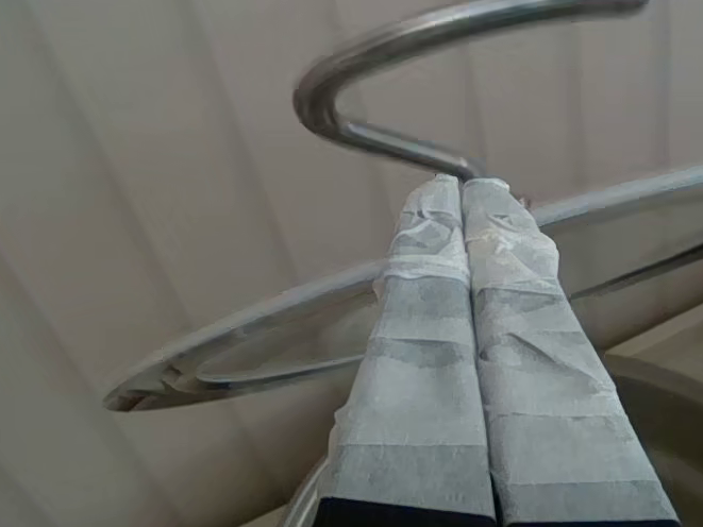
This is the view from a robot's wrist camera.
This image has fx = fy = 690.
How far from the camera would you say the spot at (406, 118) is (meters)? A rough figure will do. 0.41
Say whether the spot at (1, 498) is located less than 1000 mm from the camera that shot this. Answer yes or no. yes
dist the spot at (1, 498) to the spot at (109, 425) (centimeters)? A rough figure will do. 9
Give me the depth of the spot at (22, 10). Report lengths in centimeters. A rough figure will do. 32
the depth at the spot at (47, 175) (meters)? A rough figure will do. 0.36
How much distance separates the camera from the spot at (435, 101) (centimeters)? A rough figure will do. 41
